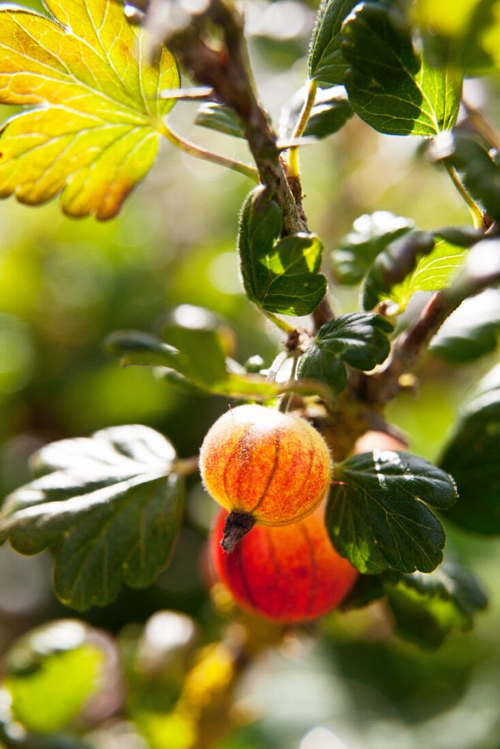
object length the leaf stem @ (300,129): 11 millimetres
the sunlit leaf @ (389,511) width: 15 millimetres
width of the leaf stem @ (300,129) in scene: 1 millimetre
